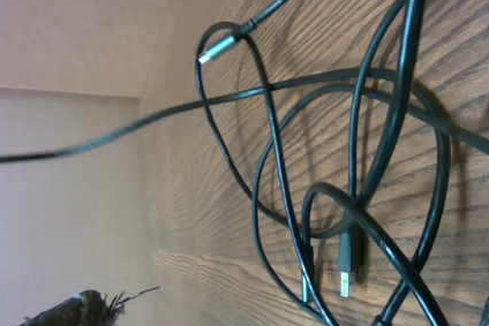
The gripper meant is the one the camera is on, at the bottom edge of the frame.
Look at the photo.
Input: In the left-right direction, how far is the small plug connector at column 353, row 240 from the fingers, in cm? No need to be exact. Return JSON. Use signs: + is right.
Output: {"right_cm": 3}
Input: Tool tip moves 5 centimeters along its heading. Still short of the small plug connector at column 353, row 240 afterwards? Return JSON.
Output: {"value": true}
